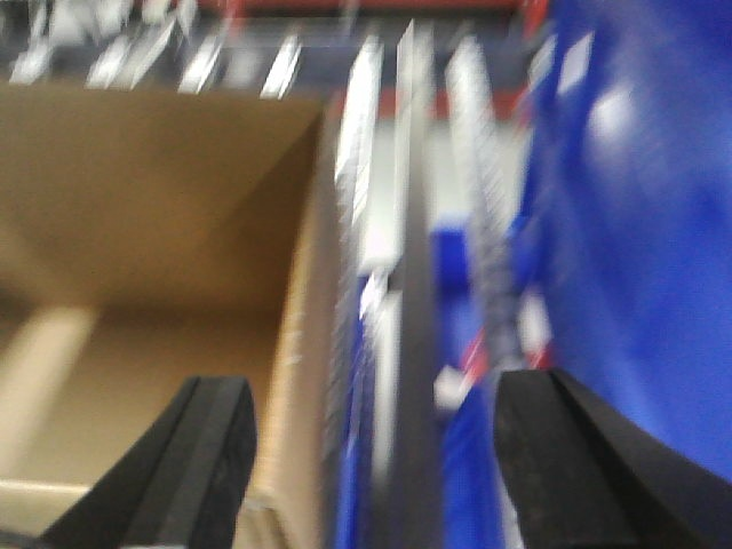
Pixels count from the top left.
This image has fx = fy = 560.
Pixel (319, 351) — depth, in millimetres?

324 millimetres

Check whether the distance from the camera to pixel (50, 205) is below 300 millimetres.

No

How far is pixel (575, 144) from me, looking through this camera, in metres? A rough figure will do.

0.43 metres

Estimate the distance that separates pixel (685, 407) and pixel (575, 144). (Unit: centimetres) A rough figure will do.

23 centimetres

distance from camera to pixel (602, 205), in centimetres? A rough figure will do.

37 centimetres

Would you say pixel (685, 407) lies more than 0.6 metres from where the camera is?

No

